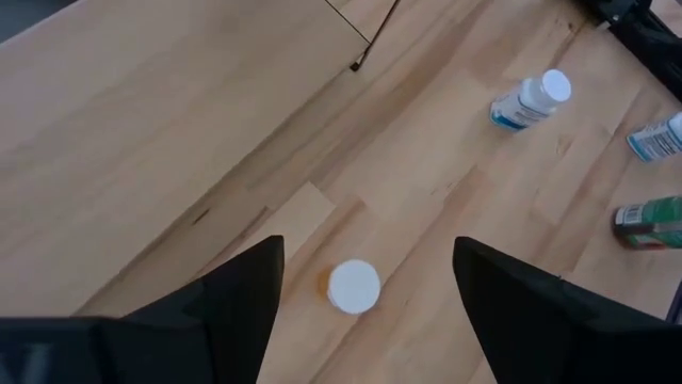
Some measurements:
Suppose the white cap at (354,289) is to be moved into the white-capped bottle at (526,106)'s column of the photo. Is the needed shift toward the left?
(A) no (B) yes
A
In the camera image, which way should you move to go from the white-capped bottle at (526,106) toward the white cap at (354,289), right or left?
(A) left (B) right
A
